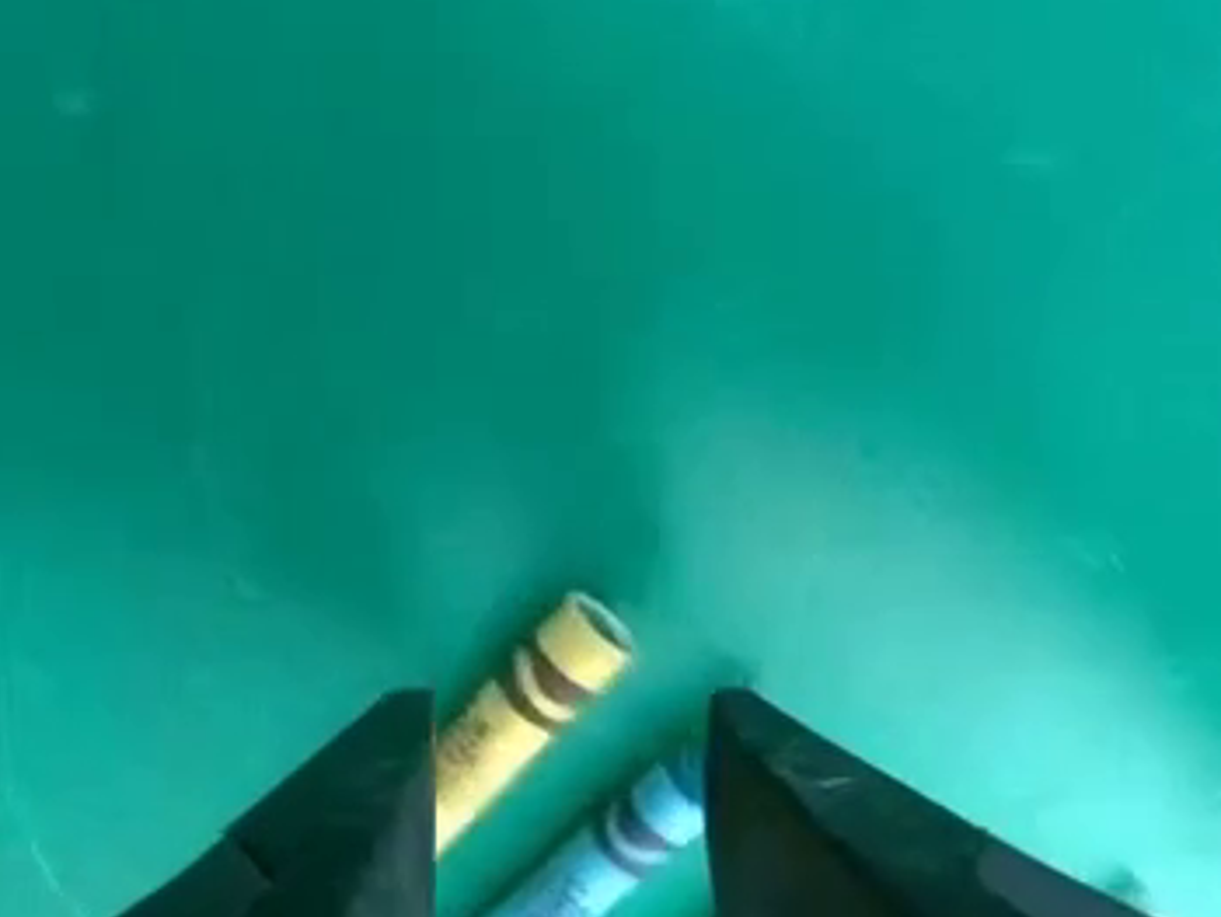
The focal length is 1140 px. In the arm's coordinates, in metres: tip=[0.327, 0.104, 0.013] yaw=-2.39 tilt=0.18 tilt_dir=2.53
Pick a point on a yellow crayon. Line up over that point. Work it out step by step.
Yellow crayon: at (528, 706)
Where the gripper would land: (585, 689)
Error right in the picture ≈ -0.006 m
Error up in the picture ≈ -0.002 m
Picture right, in the arm's axes = (cos(yaw), sin(yaw)) = (cos(-2.39), sin(-2.39)) = (-0.731, -0.683)
Picture up, in the arm's axes = (-sin(yaw), cos(yaw)) = (0.683, -0.731)
Move = error right × picture right + error up × picture up = -0.006 × (-0.731, -0.683) + (-0.002) × (0.683, -0.731) = (0.003, 0.006) m
New position = tip + move = (0.327, 0.104) + (0.003, 0.006) = (0.330, 0.110) m
Length of the move = √(0.003² + 0.006²) = 0.007 m
Lined up before the move (within 0.02 m)? 0.007 < 0.02, so yes
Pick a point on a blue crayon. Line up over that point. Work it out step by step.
Blue crayon: at (577, 890)
Where the gripper would land: (585, 689)
Error right in the picture ≈ 0.000 m
Error up in the picture ≈ -0.028 m
Picture right, in the arm's axes = (cos(yaw), sin(yaw)) = (cos(-2.39), sin(-2.39)) = (-0.731, -0.683)
Picture up, in the arm's axes = (-sin(yaw), cos(yaw)) = (0.683, -0.731)
Move = error right × picture right + error up × picture up = 0.000 × (-0.731, -0.683) + (-0.028) × (0.683, -0.731) = (-0.019, 0.020) m
New position = tip + move = (0.327, 0.104) + (-0.019, 0.020) = (0.308, 0.124) m
Length of the move = √((-0.019)² + 0.020²) = 0.028 m
Lined up before the move (within 0.02 m)? 0.028 ≥ 0.02, so no
